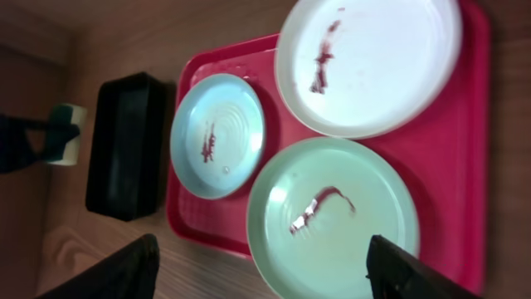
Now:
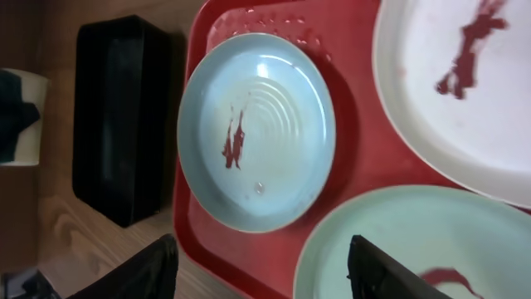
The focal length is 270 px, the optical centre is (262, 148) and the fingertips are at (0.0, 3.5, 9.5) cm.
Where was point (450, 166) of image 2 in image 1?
[321, 127]
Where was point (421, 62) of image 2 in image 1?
[302, 78]
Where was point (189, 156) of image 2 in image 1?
[179, 160]
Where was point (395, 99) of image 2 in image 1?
[292, 99]
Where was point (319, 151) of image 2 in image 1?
[258, 136]
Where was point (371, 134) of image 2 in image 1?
[286, 122]
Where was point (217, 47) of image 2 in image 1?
[195, 86]
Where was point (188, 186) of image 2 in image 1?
[179, 180]
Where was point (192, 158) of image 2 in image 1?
[181, 160]
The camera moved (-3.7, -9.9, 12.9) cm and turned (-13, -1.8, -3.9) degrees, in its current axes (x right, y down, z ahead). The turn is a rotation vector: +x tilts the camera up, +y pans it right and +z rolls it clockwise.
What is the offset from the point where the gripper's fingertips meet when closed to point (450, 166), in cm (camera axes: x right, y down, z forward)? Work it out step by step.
Same point in image 1: (321, 127)
Lens distortion: small
Without the rotation = (321, 127) rotated by (13, 1.8, 3.9) degrees = (336, 67)
Shift in x = 336 - 450 = -114 px
Pixels from centre = 336 - 262 = 74 px
Depth = (focal length * move right - pixels from centre * move ahead) / shift = (270 * (-3.7) - 74 * 12.9) / (-114) = (-999 - 954.6) / (-114) = -1953.6 / (-114) = 17.1 cm
Right of the camera = (x - centre x) * depth / focal length = (450 - 262) * 17.1 / 270 = 11.9 cm
Down from the camera = (y - centre y) * depth / focal length = (166 - 148) * 17.1 / 270 = 1.1 cm
Offset = (right, down, depth) - fingertips = (11.9, 1.1, 17.1) - (0.0, 3.5, 9.5) = (11.9, -2.4, 7.6) cm
Between the fingers? no
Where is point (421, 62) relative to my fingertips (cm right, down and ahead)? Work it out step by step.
Same point in image 1: (302, 78)
Lens distortion: small
Without the rotation = (302, 78) rotated by (13, 1.8, 3.9) degrees = (322, 10)
Shift in x = 322 - 421 = -99 px
Pixels from centre = 322 - 262 = 60 px
Depth = (focal length * move right - pixels from centre * move ahead) / shift = (270 * (-3.7) - 60 * 12.9) / (-99) = (-999 - 774) / (-99) = -1773 / (-99) = 17.9 cm
Right of the camera = (x - centre x) * depth / focal length = (421 - 262) * 17.9 / 270 = 10.5 cm
Down from the camera = (y - centre y) * depth / focal length = (62 - 148) * 17.9 / 270 = -5.7 cm
Offset = (right, down, depth) - fingertips = (10.5, -5.7, 17.9) - (0.0, 3.5, 9.5) = (10.5, -9.2, 8.4) cm
Between the fingers? no
